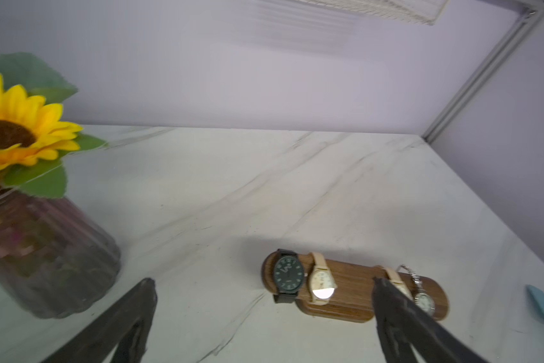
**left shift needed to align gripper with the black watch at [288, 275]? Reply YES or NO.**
NO.

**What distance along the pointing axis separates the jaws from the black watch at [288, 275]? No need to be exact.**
Roughly 0.12 m.

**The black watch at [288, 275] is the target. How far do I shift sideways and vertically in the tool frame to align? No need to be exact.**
Right: 0.03 m, down: 0.14 m.

